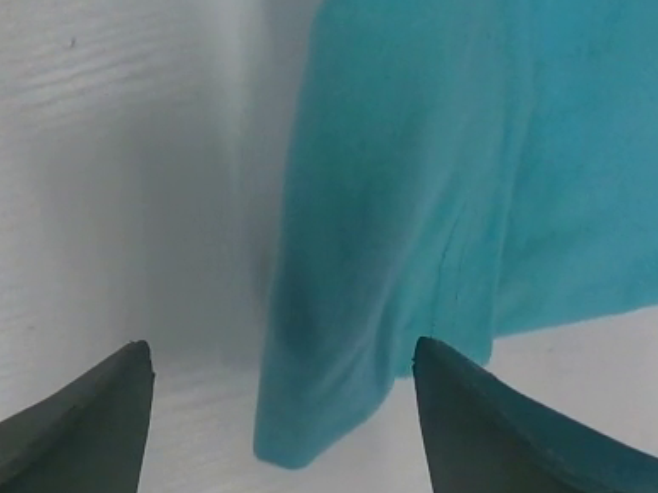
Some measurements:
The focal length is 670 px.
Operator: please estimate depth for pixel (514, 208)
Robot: 21.6 cm.
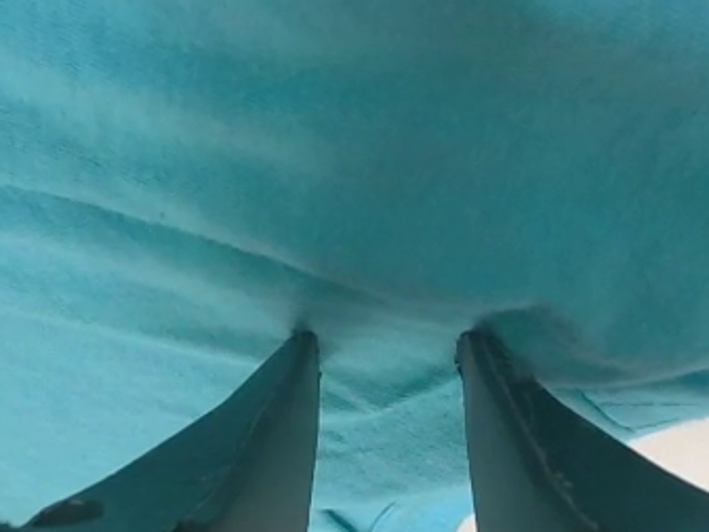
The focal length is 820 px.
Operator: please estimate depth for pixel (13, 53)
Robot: 10.0 cm.
